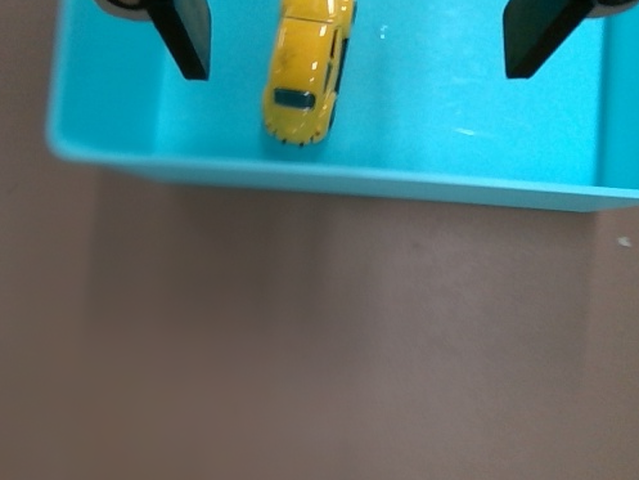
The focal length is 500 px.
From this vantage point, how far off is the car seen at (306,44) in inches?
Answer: 11.4 in
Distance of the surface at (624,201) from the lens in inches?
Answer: 9.8 in
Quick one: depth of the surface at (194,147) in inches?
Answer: 13.5 in
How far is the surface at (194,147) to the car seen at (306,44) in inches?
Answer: 4.2 in
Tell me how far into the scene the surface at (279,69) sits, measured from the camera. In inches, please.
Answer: 11.5 in
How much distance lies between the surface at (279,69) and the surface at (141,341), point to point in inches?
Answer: 7.8 in
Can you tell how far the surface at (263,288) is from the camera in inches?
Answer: 13.1 in
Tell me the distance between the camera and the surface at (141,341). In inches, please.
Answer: 13.2 in
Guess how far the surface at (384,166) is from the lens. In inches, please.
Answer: 13.0 in
